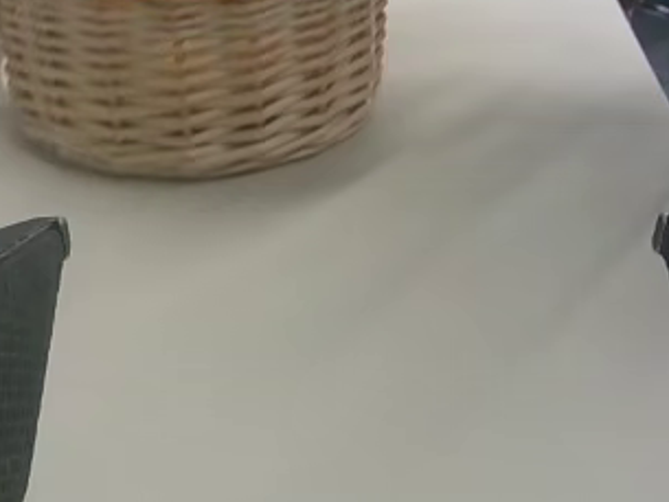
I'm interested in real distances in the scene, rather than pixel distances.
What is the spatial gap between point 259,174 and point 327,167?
33 mm

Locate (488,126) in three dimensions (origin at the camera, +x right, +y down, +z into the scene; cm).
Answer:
(8.0, -6.6, 46.2)

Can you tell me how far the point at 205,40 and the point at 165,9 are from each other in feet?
0.072

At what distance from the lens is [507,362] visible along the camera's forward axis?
1.026 ft

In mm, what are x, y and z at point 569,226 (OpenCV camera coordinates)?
(102, -11, 389)

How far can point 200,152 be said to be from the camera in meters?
0.394

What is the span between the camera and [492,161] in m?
0.431

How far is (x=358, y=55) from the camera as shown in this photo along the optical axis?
41.5 centimetres

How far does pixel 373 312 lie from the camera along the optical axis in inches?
13.08

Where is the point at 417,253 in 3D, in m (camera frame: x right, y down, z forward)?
(0.034, 0.001, 0.366)

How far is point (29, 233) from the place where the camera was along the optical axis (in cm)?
9.2

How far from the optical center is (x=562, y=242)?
1.244 ft

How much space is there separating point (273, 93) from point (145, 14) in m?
0.068

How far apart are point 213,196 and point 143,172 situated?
3.7 cm

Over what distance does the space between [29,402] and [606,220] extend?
0.344 meters

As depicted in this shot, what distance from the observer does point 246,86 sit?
0.382 m

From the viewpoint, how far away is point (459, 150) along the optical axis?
43.8 cm
